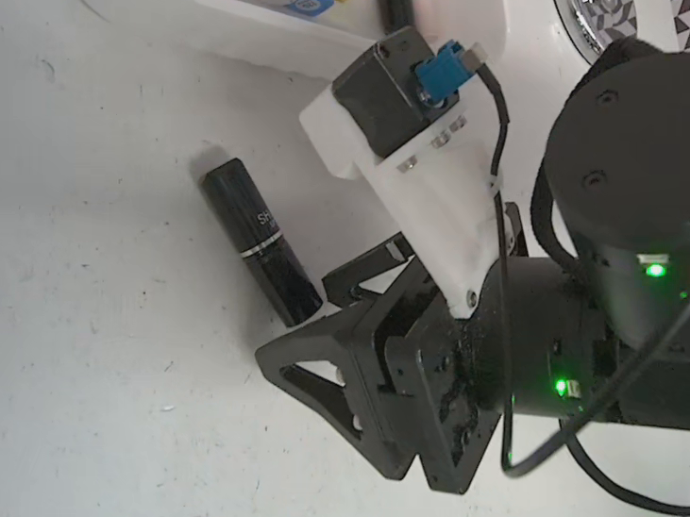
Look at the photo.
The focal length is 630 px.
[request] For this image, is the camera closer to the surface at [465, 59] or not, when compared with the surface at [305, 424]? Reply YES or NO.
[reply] YES
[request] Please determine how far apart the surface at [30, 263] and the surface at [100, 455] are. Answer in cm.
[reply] 7.3 cm
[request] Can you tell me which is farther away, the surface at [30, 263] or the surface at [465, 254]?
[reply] the surface at [30, 263]
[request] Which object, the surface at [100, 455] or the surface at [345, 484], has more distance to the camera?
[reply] the surface at [345, 484]
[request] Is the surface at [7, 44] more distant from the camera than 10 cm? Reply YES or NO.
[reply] YES
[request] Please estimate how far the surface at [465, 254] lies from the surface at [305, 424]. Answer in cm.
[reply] 14.2 cm
